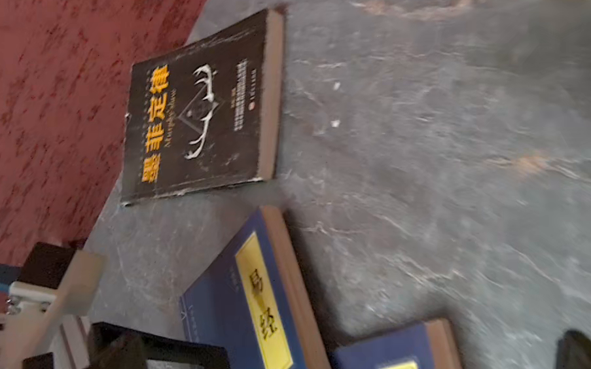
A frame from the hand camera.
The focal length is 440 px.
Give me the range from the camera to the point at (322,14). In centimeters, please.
About 36.2 cm
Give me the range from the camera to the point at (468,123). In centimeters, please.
About 26.2 cm
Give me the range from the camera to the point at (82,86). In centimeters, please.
About 52.2 cm
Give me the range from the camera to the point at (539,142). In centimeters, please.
About 23.2 cm
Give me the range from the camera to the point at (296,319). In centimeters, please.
About 30.0 cm
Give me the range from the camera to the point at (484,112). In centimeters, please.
About 25.6 cm
